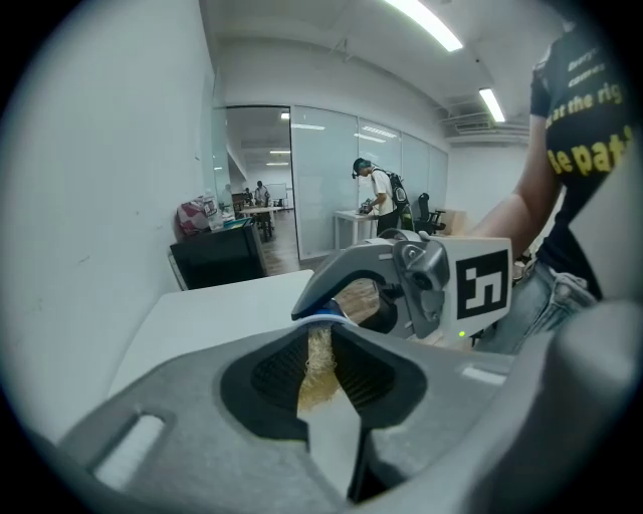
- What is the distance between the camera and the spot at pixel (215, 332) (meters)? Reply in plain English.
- The spot at pixel (215, 332) sits 0.31 meters from the camera.
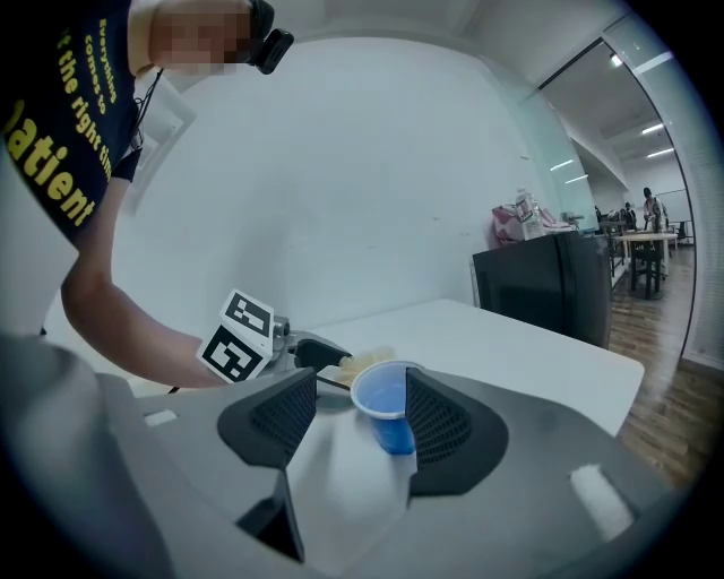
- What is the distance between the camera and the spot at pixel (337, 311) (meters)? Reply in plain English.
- The spot at pixel (337, 311) sits 0.61 meters from the camera.
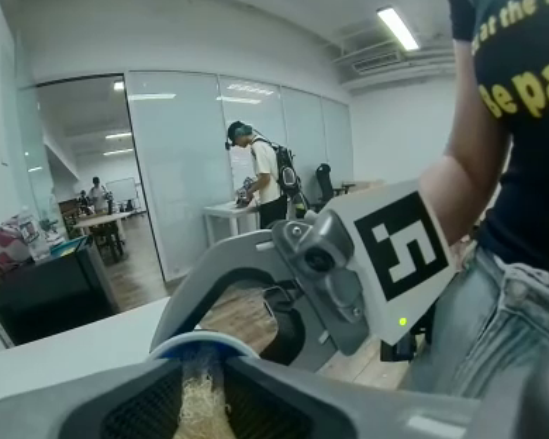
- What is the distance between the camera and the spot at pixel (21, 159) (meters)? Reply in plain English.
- The spot at pixel (21, 159) sits 0.67 meters from the camera.
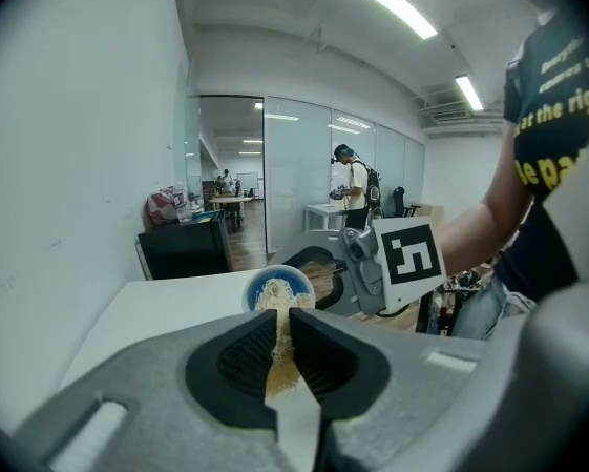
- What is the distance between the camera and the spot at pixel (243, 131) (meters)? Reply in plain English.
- The spot at pixel (243, 131) sits 2.27 meters from the camera.
